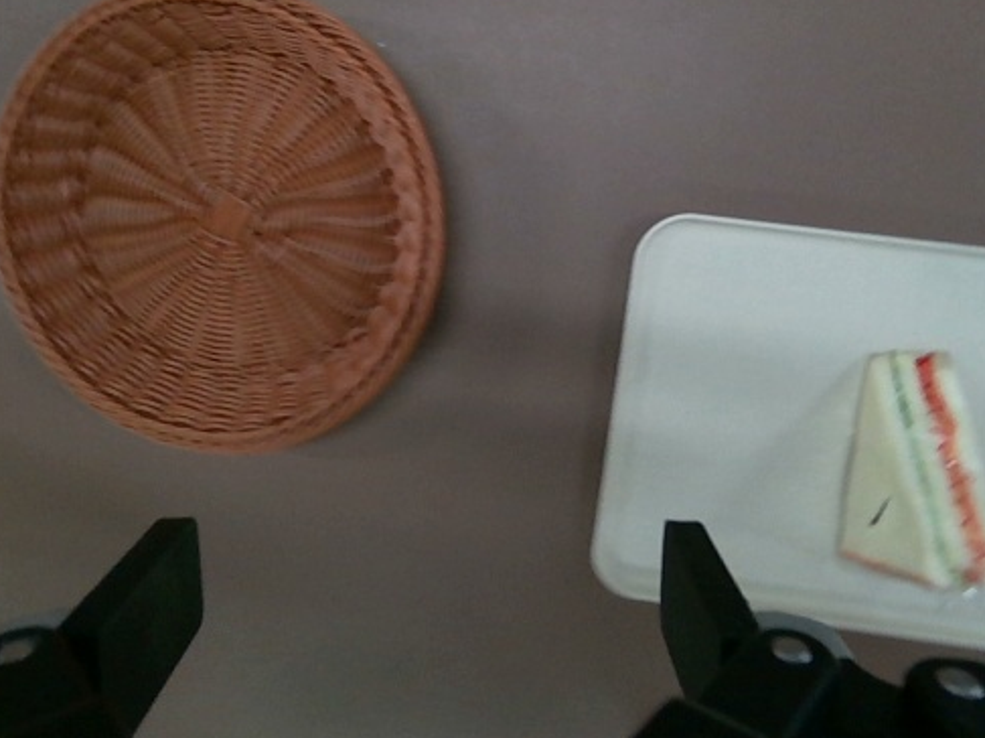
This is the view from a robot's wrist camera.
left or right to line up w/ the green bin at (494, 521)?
This image doesn't seem to have a green bin in it.
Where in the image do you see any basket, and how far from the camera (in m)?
(213, 213), 0.521 m
